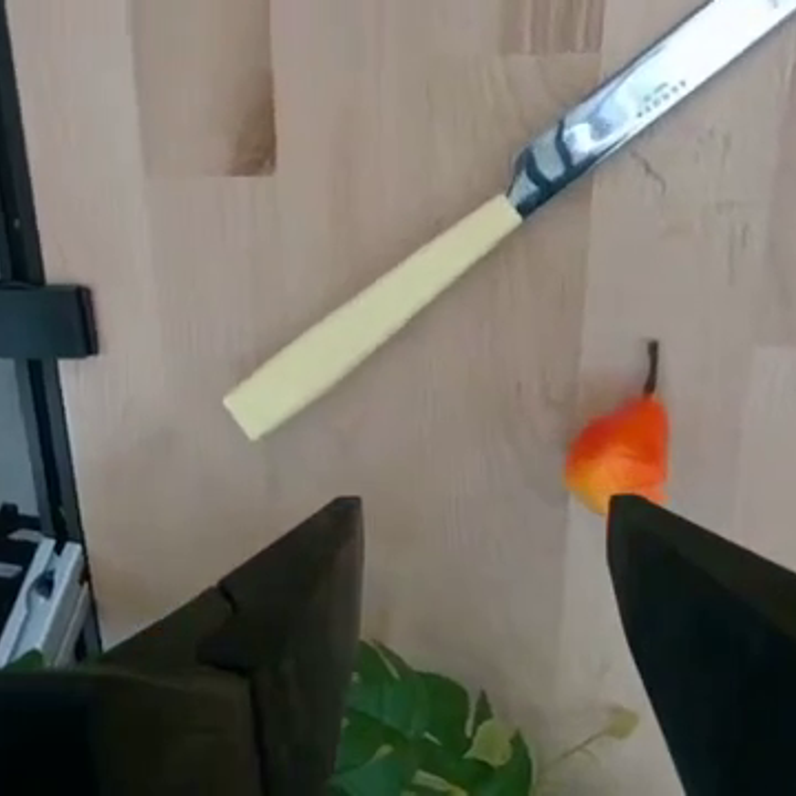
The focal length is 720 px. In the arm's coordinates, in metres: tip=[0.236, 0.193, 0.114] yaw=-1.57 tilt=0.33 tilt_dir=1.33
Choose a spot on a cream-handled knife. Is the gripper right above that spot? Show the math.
Cream-handled knife: at (480, 233)
Spot straight below the gripper: (569, 364)
Error right in the image ~ -0.026 m
Error up in the image ~ 0.038 m
Image right, in the arm's axes = (cos(yaw), sin(yaw)) = (cos(-1.57), sin(-1.57)) = (0.001, -1.000)
Image up, in the arm's axes = (-sin(yaw), cos(yaw)) = (1.000, 0.001)
Move = error right * image right + error up * image up = -0.026 * (0.001, -1.000) + 0.038 * (1.000, 0.001) = (0.038, 0.026) m
New position = tip + move = (0.236, 0.193) + (0.038, 0.026) = (0.274, 0.219) m
Distance to move = sqrt(0.038**2 + 0.026**2) = 0.046 m
Lined up (within 0.02 m)? 0.046 >= 0.02, so no
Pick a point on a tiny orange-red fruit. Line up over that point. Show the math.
Tiny orange-red fruit: at (618, 454)
Spot straight below the gripper: (569, 364)
Error right in the image ~ 0.017 m
Error up in the image ~ -0.019 m
Image right, in the arm's axes = (cos(yaw), sin(yaw)) = (cos(-1.57), sin(-1.57)) = (0.001, -1.000)
Image up, in the arm's axes = (-sin(yaw), cos(yaw)) = (1.000, 0.001)
Move = error right * image right + error up * image up = 0.017 * (0.001, -1.000) + (-0.019) * (1.000, 0.001) = (-0.019, -0.017) m
New position = tip + move = (0.236, 0.193) + (-0.019, -0.017) = (0.217, 0.176) m
Distance to move = sqrt((-0.019)**2 + (-0.017)**2) = 0.025 m
Lined up to begin with (within 0.02 m)? 0.025 >= 0.02, so no
